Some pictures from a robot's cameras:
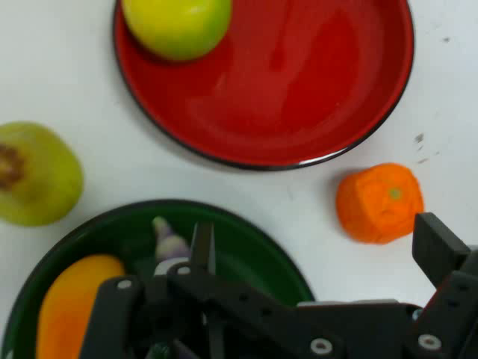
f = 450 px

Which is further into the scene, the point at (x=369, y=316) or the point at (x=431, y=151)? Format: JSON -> {"result": "point at (x=431, y=151)"}
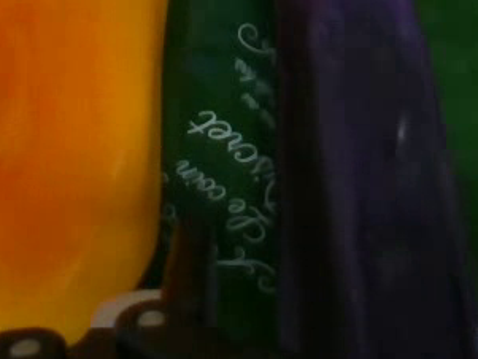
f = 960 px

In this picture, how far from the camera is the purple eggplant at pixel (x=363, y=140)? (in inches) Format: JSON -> {"result_in": 8.3}
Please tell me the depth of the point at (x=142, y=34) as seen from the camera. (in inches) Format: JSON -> {"result_in": 8.7}
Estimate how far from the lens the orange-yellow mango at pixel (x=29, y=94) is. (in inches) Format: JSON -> {"result_in": 8.5}
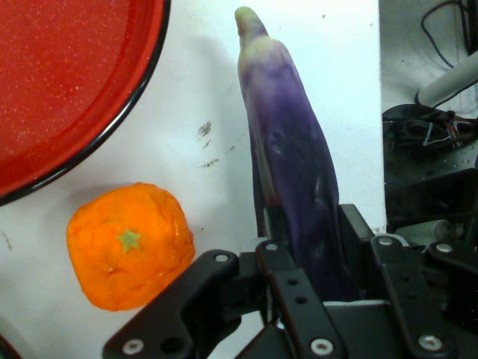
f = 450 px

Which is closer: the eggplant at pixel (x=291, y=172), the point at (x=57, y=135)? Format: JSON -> {"result": "eggplant at pixel (x=291, y=172)"}
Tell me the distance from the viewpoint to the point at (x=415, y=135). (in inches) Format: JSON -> {"result_in": 35.6}
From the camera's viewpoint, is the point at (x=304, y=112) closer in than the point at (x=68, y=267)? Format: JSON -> {"result": true}
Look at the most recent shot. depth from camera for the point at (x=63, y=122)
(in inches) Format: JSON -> {"result_in": 9.8}
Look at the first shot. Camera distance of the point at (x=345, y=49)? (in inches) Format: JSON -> {"result_in": 15.9}
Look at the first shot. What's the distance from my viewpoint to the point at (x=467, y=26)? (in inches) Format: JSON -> {"result_in": 16.8}
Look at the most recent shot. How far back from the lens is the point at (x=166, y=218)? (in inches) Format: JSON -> {"result_in": 8.3}
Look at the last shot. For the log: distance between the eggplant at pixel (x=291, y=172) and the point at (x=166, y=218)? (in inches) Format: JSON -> {"result_in": 2.5}
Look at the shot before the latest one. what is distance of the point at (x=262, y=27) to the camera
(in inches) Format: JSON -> {"result_in": 9.9}
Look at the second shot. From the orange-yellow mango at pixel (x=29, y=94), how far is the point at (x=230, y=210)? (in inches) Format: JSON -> {"result_in": 2.6}
